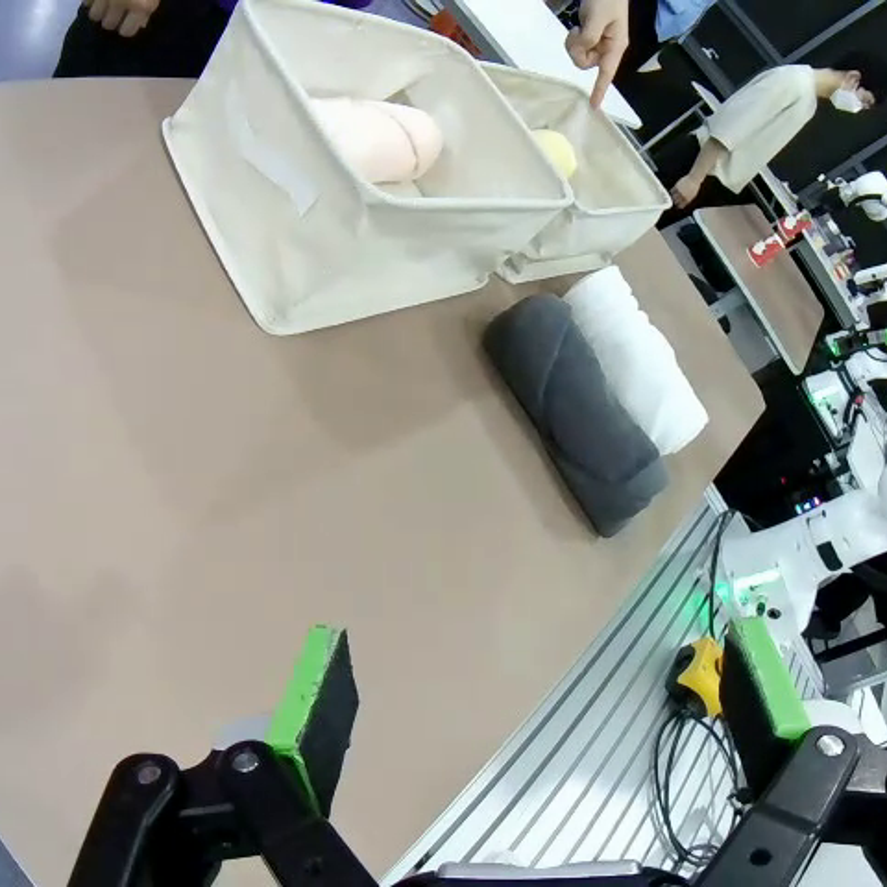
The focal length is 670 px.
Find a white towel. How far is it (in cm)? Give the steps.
Pixel: (634, 355)
Opposite edges: (591, 276), (684, 447)
Apparent size = sqrt((684 - 591)^2 + (447 - 276)^2) = 195 px
Actual size ≈ 20.5 cm
Distance from the camera = focal length * actual size / apparent size = 670 * 20.5 / 195 = 70.4 cm
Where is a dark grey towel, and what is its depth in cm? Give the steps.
Pixel: (610, 466)
Opposite edges: (512, 306), (639, 510)
Apparent size = sqrt((639 - 512)^2 + (510 - 306)^2) = 240 px
Actual size ≈ 20.8 cm
Distance from the camera = focal length * actual size / apparent size = 670 * 20.8 / 240 = 58.1 cm
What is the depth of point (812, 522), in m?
0.974
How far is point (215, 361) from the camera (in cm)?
39.4
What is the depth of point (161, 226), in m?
0.402
